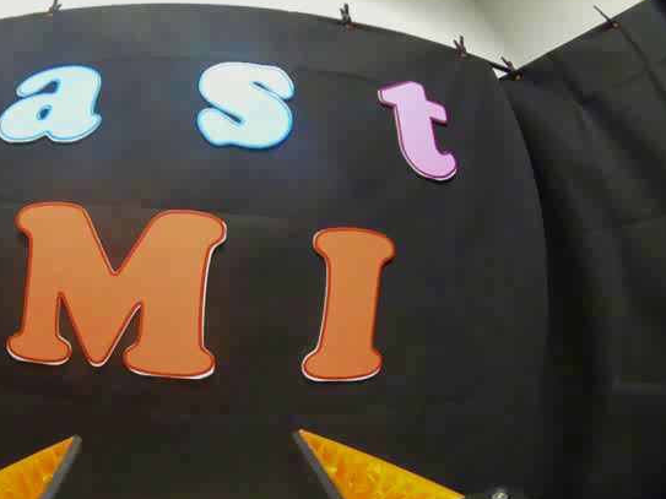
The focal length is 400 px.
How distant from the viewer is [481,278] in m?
0.792

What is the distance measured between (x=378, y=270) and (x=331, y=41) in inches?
22.13

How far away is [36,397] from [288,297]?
0.483 m

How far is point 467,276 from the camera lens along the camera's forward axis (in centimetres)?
77.9

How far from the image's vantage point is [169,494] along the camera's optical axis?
538 mm

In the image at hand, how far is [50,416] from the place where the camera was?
0.478m

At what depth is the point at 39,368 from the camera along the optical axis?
48.1 cm

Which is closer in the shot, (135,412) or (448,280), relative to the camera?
(135,412)

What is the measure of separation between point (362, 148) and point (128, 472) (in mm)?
800

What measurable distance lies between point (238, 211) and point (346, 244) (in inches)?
7.68

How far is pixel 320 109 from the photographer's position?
71.4 centimetres

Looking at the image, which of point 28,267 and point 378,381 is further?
point 378,381

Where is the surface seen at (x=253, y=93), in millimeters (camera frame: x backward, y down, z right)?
(-671, -329, -124)

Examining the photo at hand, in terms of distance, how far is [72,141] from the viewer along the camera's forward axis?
1.792 ft

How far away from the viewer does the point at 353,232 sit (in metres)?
0.689

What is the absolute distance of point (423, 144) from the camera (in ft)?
2.574

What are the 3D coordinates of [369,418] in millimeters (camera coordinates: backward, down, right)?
(-672, 344, 93)

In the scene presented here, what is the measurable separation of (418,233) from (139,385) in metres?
0.587

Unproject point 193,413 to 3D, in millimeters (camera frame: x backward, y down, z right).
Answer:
(-565, 310, -213)

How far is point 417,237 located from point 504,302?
0.281m
